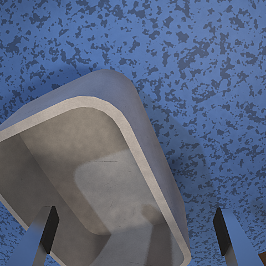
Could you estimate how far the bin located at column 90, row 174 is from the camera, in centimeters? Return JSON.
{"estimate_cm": 20.2}
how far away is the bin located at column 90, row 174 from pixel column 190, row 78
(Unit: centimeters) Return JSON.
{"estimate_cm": 11.3}
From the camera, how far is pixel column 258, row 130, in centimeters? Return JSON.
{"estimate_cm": 17.6}
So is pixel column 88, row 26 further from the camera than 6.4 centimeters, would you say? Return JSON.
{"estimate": true}
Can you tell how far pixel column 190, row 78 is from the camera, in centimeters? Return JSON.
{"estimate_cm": 16.2}
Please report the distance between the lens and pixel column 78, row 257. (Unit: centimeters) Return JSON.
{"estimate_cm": 20.3}
